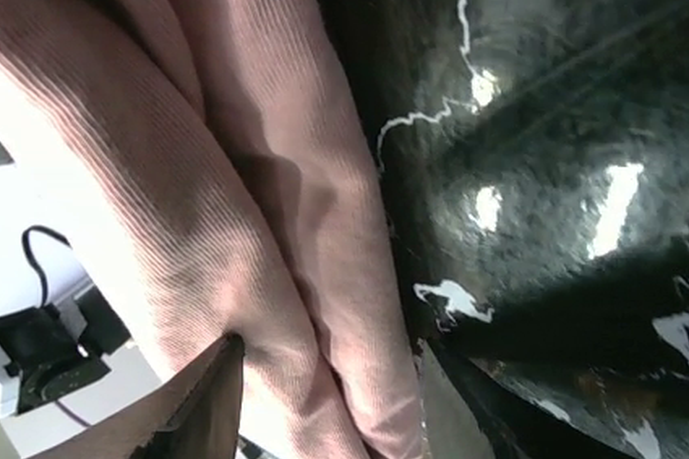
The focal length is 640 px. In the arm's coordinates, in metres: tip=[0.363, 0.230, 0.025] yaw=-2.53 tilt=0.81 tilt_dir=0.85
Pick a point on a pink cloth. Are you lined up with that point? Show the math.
Pink cloth: pixel (135, 39)
Spot straight below the gripper: (332, 346)
Offset right in the picture ≈ -0.034 m
Offset up in the picture ≈ 0.073 m
Picture right, in the arm's axes = (cos(yaw), sin(yaw)) = (cos(-2.53), sin(-2.53)) = (-0.819, -0.574)
Picture up, in the arm's axes = (-sin(yaw), cos(yaw)) = (0.574, -0.819)
Move = offset right × picture right + offset up × picture up = -0.034 × (-0.819, -0.574) + 0.073 × (0.574, -0.819) = (0.070, -0.040) m
Goal = tip + move = (0.363, 0.230) + (0.070, -0.040) = (0.433, 0.190) m
Distance to move = √(0.070² + (-0.040)²) = 0.081 m
Lined up (within 0.02 m)? 0.081 ≥ 0.02, so no
